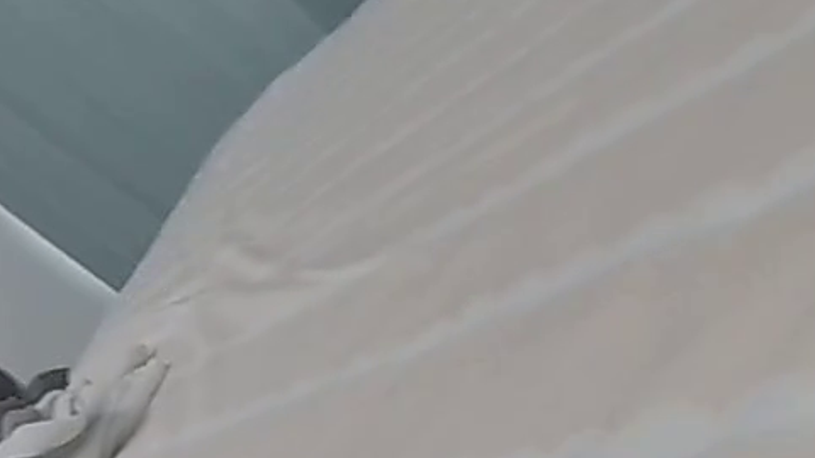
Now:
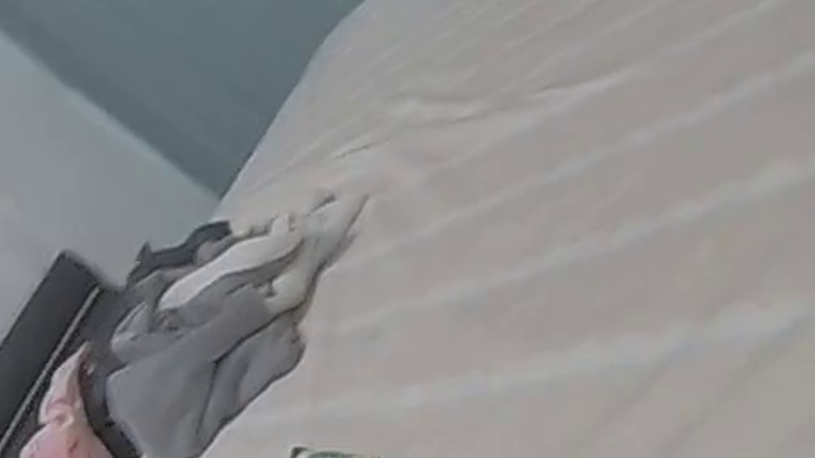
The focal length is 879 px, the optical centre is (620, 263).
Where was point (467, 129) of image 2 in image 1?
[254, 302]
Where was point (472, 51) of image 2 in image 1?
[295, 192]
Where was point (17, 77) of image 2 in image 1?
out of view
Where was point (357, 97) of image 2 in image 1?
[209, 228]
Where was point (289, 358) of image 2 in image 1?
out of view
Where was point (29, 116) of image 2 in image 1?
out of view
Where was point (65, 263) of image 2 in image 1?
out of view
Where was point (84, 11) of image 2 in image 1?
out of view
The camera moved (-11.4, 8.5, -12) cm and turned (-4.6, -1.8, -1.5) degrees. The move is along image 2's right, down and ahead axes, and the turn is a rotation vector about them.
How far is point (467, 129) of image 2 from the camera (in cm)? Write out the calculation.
Match in image 1: (254, 302)
Lens distortion: too large to triangulate
Depth by eye: about 72.9 cm
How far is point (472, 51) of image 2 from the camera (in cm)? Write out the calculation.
Match in image 1: (295, 192)
Lens distortion: too large to triangulate
Depth by eye: about 88.6 cm
